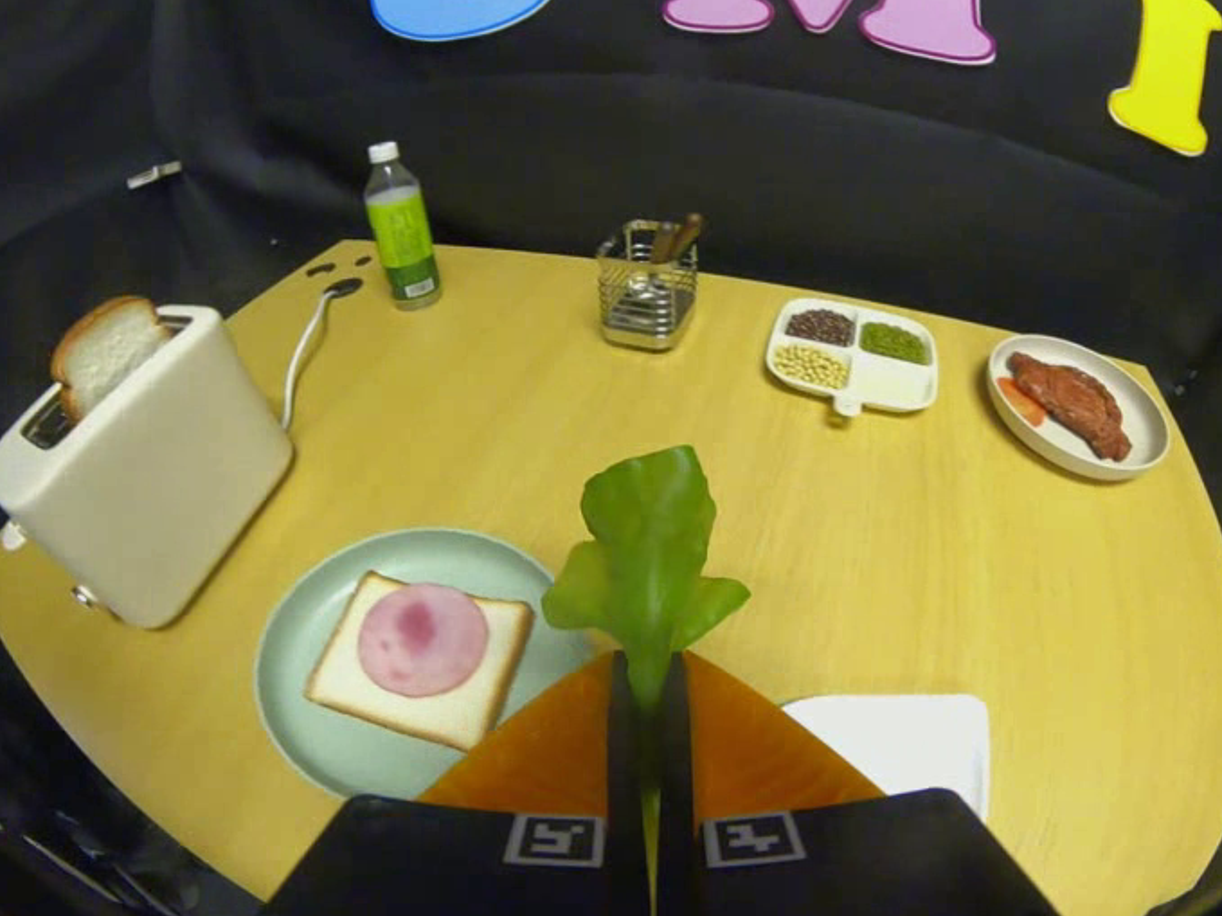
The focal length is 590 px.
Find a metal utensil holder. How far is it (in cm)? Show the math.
Pixel: (645, 285)
Opposite edges: (598, 285), (695, 285)
Size in the image = 695 - 598 = 97 px
Physical size ≈ 9.3 cm
Distance from the camera = focal length · physical size / size in the image = 590 · 9.3 / 97 = 56.6 cm
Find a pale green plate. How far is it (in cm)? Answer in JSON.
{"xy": [303, 637], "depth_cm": 28.7}
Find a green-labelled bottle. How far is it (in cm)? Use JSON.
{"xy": [402, 227], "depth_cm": 56.2}
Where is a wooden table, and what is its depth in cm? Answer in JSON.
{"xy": [1019, 598], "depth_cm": 33.0}
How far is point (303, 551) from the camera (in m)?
0.365
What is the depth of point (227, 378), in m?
0.328
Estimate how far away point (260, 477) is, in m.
0.379
